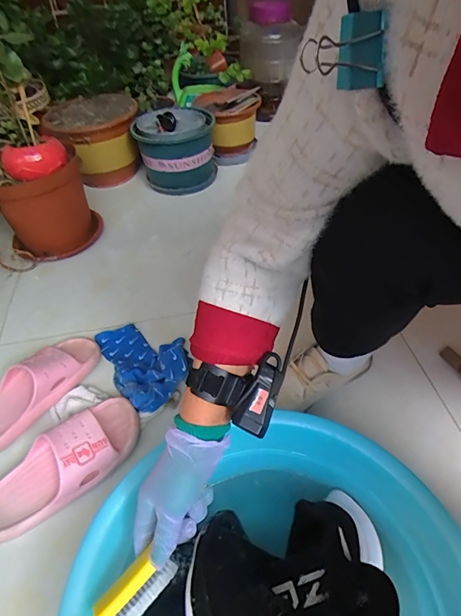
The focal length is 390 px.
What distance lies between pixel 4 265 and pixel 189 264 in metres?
0.439

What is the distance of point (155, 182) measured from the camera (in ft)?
3.917

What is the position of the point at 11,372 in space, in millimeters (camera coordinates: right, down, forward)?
(-386, 114, 693)

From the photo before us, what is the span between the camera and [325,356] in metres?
0.618

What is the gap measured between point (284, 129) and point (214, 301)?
0.178 metres

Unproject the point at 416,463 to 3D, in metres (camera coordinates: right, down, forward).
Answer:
(0.282, 0.234, 0.596)

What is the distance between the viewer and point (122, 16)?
4.290 feet

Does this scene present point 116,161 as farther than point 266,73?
No

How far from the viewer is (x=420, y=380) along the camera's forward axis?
668 millimetres

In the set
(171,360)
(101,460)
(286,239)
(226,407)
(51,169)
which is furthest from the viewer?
(51,169)

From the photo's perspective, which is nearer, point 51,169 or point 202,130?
point 51,169

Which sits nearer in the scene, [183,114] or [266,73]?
[183,114]

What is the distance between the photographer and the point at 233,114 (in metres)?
1.173

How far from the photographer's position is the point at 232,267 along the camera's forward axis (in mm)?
389

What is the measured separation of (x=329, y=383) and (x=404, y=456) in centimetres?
15.9

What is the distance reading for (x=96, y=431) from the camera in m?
0.607

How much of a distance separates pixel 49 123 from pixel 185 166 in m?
0.394

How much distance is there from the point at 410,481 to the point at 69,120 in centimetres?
119.6

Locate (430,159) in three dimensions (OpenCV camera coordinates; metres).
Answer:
(0.105, -0.078, 0.206)

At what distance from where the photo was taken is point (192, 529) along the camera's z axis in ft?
1.363

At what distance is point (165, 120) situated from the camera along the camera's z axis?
1.096 m

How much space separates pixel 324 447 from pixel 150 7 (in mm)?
1524

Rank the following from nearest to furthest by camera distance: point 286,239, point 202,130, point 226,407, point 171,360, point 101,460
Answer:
point 286,239 → point 226,407 → point 101,460 → point 171,360 → point 202,130
